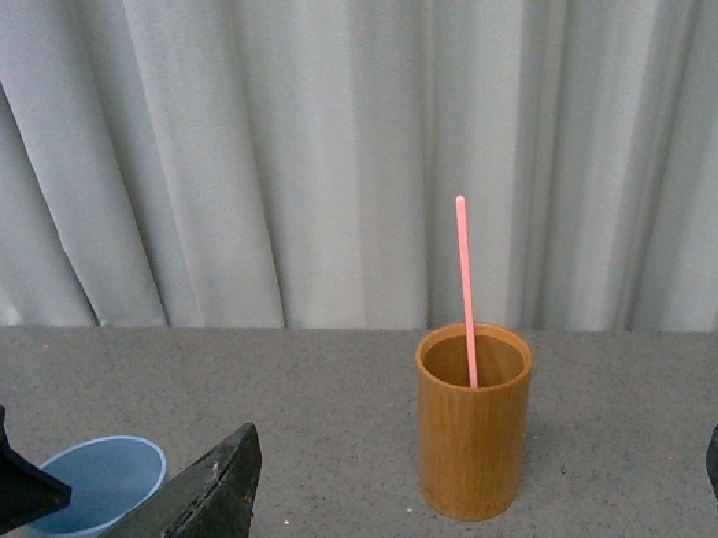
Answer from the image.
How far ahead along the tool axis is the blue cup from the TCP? 0.175 m.
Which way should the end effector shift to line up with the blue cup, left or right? Left.
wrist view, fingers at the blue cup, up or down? Down.
